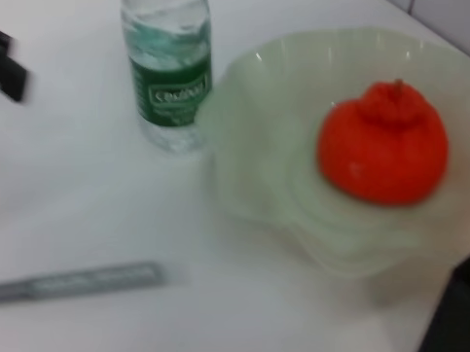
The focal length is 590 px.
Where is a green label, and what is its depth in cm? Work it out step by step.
Position in the image: (170, 95)
Edge pixels: (136, 94), (209, 90)
Size in the image = sqrt((209 - 136)^2 + (94 - 90)^2) = 73 px
Real size: about 5.3 cm
Depth = focal length * real size / size in the image = 590 * 5.3 / 73 = 42.8 cm
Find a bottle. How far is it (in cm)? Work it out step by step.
Position in the image: (165, 13)
Edge pixels: (125, 38), (211, 36)
Size in the image = sqrt((211 - 125)^2 + (38 - 36)^2) = 86 px
Real size: about 5.7 cm
Depth = focal length * real size / size in the image = 590 * 5.7 / 86 = 39.1 cm
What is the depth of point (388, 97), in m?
0.384
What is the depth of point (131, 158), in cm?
45.7
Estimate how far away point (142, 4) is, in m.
0.370
